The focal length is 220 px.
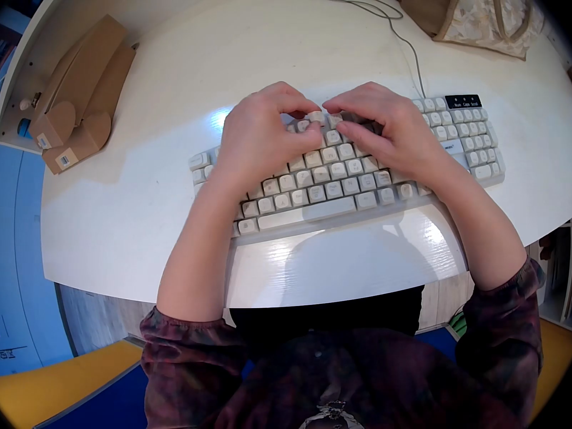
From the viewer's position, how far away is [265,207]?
0.240 m

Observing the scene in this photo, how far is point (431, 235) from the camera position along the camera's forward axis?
22.0 centimetres

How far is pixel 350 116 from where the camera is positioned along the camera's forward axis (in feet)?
0.754

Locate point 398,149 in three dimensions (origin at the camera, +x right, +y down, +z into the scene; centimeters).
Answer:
(10.2, -5.7, 17.3)

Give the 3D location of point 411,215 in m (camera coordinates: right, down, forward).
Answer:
(0.148, 0.001, 0.228)

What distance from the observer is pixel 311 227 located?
0.792ft

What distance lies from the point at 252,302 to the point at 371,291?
5.76 inches

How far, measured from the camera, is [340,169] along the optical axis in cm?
22.6

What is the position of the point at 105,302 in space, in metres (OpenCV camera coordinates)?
(-1.491, 0.757, 1.264)

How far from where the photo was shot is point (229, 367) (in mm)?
210

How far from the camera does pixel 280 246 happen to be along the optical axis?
10.13 inches

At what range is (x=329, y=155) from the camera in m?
0.227

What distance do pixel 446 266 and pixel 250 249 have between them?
25.0 cm

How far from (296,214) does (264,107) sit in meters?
0.112

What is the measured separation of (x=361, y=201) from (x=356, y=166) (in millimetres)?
38

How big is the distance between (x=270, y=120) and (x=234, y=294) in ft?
0.687

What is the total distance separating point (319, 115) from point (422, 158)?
0.119 meters

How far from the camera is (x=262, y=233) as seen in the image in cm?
24.7
